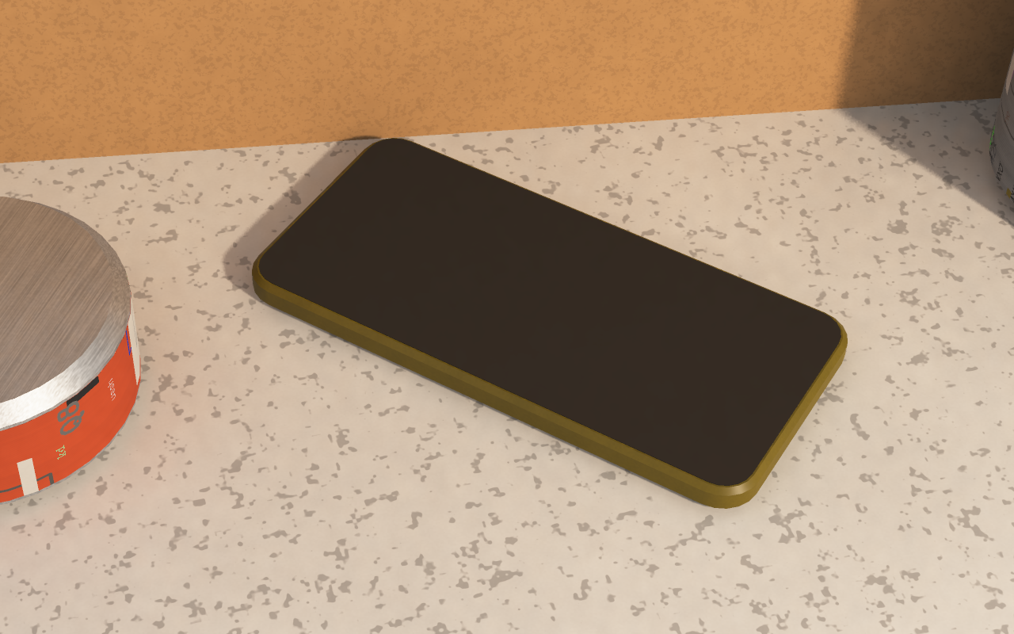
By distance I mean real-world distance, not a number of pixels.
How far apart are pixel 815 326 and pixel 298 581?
156 millimetres

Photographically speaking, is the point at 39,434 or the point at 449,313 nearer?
the point at 39,434

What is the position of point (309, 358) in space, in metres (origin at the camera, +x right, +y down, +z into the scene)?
(-0.053, 0.011, 0.539)

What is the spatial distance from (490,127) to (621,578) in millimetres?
170

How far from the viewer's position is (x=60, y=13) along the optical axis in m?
0.556

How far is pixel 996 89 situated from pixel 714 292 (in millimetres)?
135

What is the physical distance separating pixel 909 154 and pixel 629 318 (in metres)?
0.119

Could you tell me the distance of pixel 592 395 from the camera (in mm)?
522

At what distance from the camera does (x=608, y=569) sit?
0.493m

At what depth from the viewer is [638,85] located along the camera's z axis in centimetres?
60.2

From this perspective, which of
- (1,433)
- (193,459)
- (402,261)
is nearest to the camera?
(1,433)

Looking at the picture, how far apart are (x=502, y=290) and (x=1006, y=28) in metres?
0.180

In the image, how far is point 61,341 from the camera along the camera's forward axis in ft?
1.616

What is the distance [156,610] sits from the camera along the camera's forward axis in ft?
1.575

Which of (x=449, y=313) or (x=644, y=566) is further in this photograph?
(x=449, y=313)

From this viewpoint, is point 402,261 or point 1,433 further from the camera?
point 402,261

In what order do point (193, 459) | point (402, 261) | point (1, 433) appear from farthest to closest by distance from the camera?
1. point (402, 261)
2. point (193, 459)
3. point (1, 433)

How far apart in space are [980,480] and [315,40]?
22.1cm

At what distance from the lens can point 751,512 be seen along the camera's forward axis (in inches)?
19.95

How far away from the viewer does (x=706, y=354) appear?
53.3 cm

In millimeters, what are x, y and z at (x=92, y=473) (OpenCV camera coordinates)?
(-105, 39, 509)

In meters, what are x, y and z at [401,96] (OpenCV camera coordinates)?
(-0.031, -0.065, 0.593)

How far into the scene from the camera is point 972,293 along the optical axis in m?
0.564
